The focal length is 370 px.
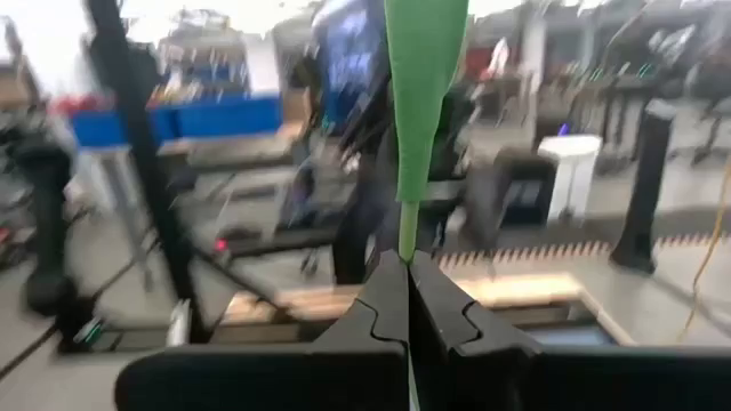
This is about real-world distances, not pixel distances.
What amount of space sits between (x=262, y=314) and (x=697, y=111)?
550.7cm

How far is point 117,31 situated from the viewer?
492 mm

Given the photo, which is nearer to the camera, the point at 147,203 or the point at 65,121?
the point at 147,203

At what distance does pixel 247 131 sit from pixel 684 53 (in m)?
4.834

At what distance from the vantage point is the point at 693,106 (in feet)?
13.973

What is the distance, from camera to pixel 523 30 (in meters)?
4.188

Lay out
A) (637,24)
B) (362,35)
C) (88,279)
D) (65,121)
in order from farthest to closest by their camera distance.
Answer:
(637,24), (88,279), (65,121), (362,35)

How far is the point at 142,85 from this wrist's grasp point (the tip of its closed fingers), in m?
0.571

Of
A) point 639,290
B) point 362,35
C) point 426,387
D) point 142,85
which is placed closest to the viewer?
point 426,387

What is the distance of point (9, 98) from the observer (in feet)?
10.041

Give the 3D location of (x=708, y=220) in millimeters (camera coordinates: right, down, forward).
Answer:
(2738, 111, 2977)

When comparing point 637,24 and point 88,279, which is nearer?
point 88,279

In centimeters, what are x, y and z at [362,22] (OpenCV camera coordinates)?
(-2.1, -47.9, 95.6)

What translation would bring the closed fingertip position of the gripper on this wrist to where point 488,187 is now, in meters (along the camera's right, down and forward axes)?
(0.069, -0.032, 0.142)

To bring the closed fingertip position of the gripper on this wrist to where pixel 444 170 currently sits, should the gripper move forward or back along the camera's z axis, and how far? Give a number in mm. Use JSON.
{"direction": "forward", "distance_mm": 169}

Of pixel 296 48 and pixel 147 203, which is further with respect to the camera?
pixel 296 48

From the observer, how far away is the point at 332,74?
4.191 feet

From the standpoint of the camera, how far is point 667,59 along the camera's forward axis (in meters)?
4.140

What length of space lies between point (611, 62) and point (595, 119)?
0.647m

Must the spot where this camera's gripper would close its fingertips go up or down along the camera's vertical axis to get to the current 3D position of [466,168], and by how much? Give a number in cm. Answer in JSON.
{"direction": "up", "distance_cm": 4.7}

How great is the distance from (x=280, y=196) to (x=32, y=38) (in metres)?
3.400

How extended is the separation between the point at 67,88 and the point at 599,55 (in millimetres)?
5472

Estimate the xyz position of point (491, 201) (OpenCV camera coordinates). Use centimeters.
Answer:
(8.0, -0.4, 24.5)

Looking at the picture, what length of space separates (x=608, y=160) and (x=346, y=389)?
17.307 ft

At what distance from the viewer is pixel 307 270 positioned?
1.036 meters

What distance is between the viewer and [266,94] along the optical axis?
2154 millimetres

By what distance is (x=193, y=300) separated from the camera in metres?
0.650
